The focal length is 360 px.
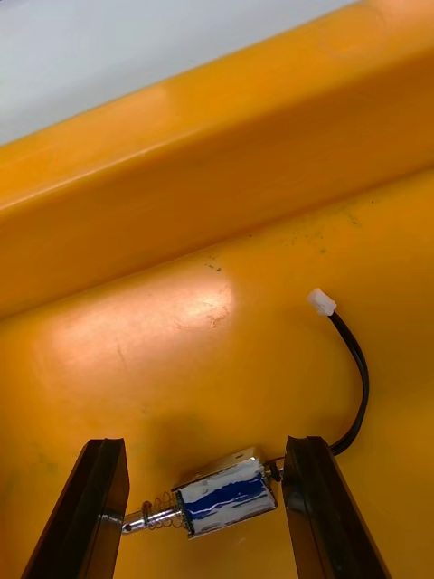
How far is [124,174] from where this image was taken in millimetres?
72

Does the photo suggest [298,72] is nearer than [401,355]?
Yes

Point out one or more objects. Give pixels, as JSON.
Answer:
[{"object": "black cable", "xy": [365, 380]}]

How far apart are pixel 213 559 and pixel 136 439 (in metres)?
0.047

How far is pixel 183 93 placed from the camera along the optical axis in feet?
0.228

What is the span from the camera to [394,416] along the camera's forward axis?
11.8cm

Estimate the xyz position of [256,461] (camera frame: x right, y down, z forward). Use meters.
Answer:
(0.015, 0.055, 0.108)

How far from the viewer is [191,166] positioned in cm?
7.7

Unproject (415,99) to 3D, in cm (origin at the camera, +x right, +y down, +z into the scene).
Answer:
(4.7, -4.1, 8.0)

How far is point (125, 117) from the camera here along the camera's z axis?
0.070 metres

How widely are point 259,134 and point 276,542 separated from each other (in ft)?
0.415

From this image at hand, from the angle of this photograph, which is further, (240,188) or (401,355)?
(401,355)

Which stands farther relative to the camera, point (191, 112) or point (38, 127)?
point (38, 127)

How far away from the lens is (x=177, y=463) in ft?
0.412

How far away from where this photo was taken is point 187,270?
0.133 m

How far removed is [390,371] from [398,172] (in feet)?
0.223

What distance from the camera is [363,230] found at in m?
0.126

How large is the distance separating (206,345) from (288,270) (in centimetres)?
4.0
